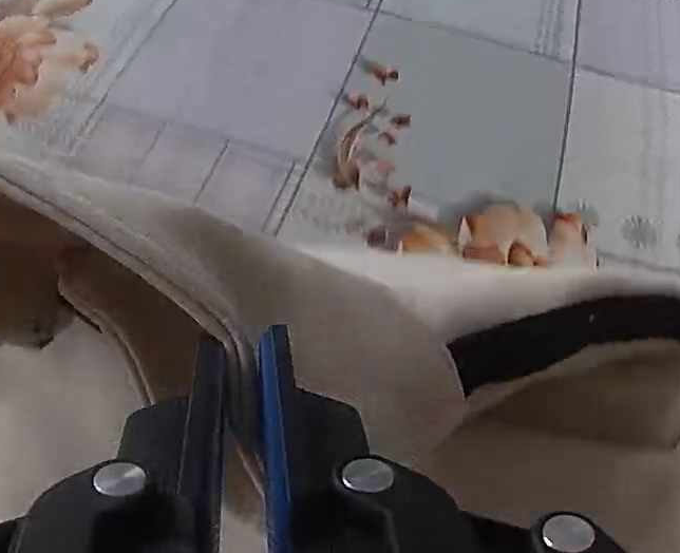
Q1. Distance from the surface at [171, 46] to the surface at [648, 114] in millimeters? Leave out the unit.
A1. 228

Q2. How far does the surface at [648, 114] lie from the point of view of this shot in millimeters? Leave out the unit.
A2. 271

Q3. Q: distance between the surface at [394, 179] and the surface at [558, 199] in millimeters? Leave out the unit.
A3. 68

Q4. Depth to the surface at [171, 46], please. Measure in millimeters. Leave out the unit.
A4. 288

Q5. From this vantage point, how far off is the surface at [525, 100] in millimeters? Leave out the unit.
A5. 276

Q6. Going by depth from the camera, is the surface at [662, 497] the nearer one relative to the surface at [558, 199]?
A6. Yes.

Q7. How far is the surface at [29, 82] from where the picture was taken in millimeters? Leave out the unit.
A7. 277

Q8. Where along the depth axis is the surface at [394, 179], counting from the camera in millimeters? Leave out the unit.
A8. 256

